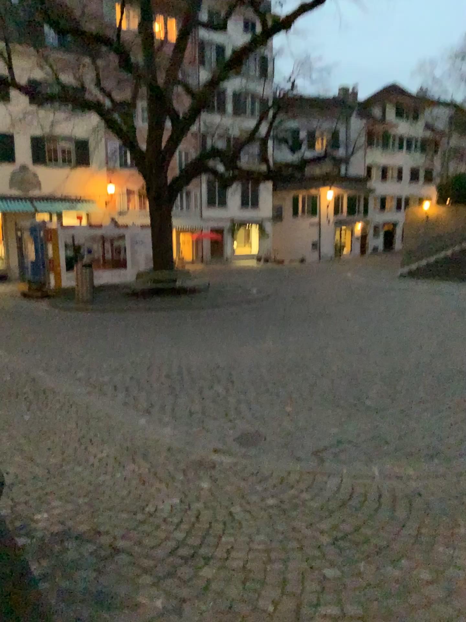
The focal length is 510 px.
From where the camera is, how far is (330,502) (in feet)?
10.6

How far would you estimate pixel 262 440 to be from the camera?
4.39 m

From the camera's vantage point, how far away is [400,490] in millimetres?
3391

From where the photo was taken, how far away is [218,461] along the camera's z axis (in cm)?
394

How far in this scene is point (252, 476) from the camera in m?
3.66

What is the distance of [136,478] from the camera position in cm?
358

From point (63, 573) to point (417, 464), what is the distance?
8.60ft

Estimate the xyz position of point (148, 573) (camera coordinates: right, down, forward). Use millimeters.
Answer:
(-389, 1245, 2371)

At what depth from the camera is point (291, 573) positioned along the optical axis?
95.4 inches

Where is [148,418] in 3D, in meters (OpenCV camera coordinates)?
(-0.82, 1.10, 4.98)

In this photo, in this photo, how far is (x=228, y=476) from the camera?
3.66 meters

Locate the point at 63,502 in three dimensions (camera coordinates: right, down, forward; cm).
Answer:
(-104, 122, 314)

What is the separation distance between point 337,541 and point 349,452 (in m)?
1.40

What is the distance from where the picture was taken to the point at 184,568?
7.98 feet
